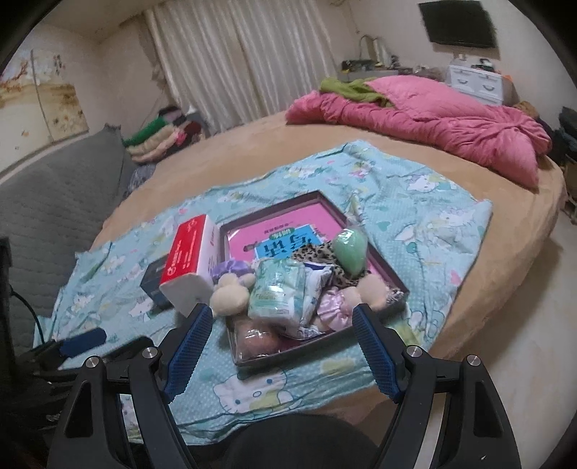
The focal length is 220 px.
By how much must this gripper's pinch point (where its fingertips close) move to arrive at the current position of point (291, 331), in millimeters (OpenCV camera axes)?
(7, 59, 113)

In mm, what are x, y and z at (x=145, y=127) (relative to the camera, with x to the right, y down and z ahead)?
(-1290, -1101, 1544)

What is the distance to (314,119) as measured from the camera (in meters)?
1.032

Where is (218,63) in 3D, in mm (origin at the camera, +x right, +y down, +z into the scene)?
(-818, -2275, 1976)

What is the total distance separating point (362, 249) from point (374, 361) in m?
0.201

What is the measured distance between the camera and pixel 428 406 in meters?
0.047

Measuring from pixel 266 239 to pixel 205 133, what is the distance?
8.586 feet

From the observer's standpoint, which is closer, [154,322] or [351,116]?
[154,322]

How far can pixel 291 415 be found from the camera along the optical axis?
0.688 feet

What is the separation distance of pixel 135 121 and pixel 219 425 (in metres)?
3.127

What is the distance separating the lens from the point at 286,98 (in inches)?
100.24

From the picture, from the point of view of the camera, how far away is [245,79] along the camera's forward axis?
2.224 m

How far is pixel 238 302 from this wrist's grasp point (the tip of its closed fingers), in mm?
143

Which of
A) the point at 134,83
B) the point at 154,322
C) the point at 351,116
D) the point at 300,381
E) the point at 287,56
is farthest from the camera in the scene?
the point at 287,56

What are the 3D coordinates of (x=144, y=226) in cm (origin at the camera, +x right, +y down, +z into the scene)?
(-49.7, -7.3, 67.8)

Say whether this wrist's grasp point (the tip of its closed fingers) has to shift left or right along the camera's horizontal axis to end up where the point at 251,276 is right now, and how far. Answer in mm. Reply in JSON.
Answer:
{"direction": "left", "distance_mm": 47}

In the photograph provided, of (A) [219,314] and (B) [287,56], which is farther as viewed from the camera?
(B) [287,56]

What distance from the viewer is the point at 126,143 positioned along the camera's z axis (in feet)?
4.941

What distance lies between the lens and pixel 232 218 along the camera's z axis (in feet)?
1.785

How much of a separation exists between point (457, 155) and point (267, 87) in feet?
8.914

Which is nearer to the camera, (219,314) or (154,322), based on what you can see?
(219,314)

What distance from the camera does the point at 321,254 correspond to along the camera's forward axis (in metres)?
0.307

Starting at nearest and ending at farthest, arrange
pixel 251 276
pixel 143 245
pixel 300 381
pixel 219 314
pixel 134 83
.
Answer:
pixel 300 381 → pixel 219 314 → pixel 251 276 → pixel 143 245 → pixel 134 83

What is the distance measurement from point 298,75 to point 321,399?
3314 millimetres

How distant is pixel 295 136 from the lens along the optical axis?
0.948 m

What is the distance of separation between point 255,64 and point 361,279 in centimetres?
304.8

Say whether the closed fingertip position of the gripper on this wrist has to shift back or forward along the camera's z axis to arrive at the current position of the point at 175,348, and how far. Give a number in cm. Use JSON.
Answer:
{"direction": "back", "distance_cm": 5.0}
